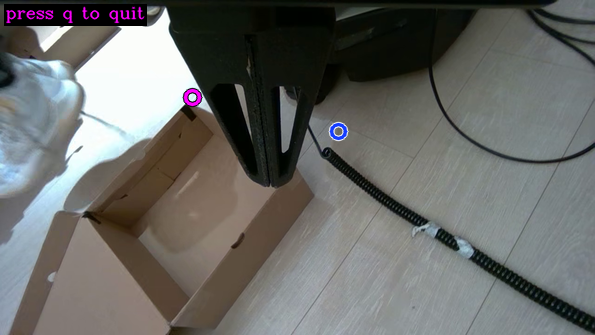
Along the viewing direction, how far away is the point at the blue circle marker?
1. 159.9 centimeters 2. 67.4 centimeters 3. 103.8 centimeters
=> 2
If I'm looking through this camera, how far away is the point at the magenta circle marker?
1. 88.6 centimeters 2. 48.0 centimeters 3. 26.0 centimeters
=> 1
